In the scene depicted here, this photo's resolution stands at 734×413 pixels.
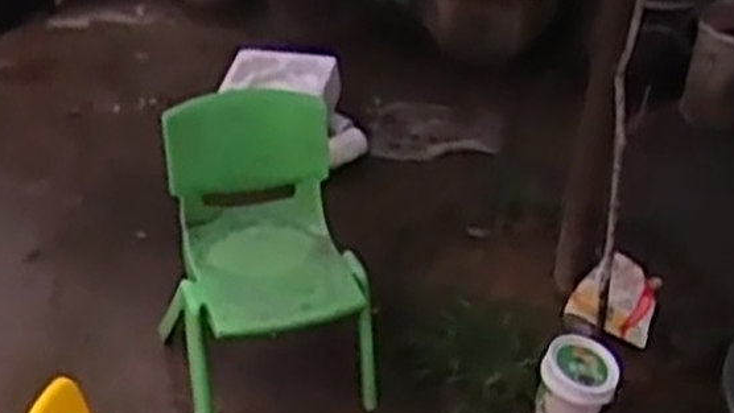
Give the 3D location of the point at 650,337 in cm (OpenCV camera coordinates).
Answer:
(50.9, 23.5, 185.5)

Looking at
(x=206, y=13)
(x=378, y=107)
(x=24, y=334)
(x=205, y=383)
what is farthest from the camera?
(x=206, y=13)

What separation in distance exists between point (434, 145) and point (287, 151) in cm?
61.1

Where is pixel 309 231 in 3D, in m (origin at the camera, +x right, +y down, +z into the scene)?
(-0.092, 0.041, 1.698)

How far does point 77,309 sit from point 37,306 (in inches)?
2.76

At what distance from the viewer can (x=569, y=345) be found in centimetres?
166.4

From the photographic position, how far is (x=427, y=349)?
1738 millimetres

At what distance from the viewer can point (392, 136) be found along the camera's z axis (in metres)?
2.224

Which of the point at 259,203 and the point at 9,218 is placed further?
the point at 9,218

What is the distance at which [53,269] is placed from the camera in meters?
2.011

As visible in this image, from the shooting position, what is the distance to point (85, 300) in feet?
6.574

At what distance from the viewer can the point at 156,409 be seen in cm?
177.0

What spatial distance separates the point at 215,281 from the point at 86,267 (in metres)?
0.492

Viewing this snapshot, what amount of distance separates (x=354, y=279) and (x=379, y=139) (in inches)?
25.13

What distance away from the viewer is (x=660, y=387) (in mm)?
1691

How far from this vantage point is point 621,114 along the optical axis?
179.6 centimetres

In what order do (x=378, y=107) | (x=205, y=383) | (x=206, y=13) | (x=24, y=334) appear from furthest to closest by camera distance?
1. (x=206, y=13)
2. (x=378, y=107)
3. (x=24, y=334)
4. (x=205, y=383)

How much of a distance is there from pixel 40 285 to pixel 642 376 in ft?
3.658

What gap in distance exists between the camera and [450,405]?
1667 mm

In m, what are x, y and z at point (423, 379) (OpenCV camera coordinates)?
(0.093, 0.286, 1.722)

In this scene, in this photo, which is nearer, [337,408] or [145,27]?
[337,408]

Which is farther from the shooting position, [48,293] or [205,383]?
[48,293]

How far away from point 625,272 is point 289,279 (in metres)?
0.616
